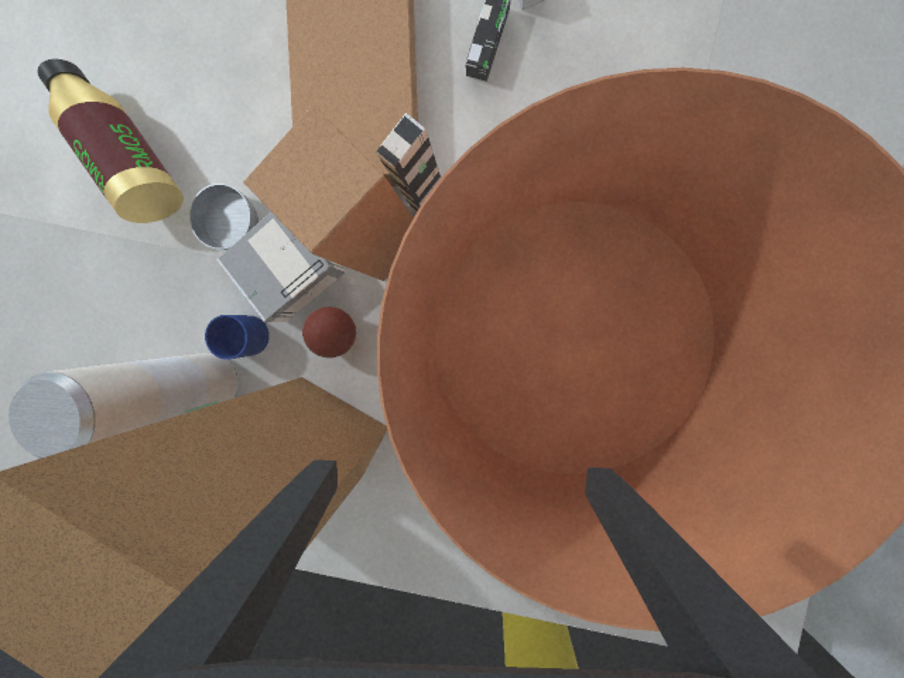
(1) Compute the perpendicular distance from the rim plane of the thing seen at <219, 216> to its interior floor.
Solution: 14 mm
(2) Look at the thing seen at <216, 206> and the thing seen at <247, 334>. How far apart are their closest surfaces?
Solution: 57 mm
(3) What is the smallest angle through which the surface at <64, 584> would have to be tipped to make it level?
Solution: 0°
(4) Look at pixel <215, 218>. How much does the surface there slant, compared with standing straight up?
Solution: 90°
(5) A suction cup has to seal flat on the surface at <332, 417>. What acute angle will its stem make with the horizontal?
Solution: 0°
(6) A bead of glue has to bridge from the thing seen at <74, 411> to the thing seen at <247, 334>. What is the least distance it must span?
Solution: 10 mm
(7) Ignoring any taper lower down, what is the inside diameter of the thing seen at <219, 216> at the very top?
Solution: 53 mm
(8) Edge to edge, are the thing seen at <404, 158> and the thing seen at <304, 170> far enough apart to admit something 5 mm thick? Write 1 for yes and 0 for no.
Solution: 1
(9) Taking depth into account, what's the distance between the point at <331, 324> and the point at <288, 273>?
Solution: 55 mm
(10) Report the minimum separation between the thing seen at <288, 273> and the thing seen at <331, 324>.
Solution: 16 mm
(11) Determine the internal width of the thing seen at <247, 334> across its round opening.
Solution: 34 mm
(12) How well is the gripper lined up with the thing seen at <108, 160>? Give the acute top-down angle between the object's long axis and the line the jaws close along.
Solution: 53°
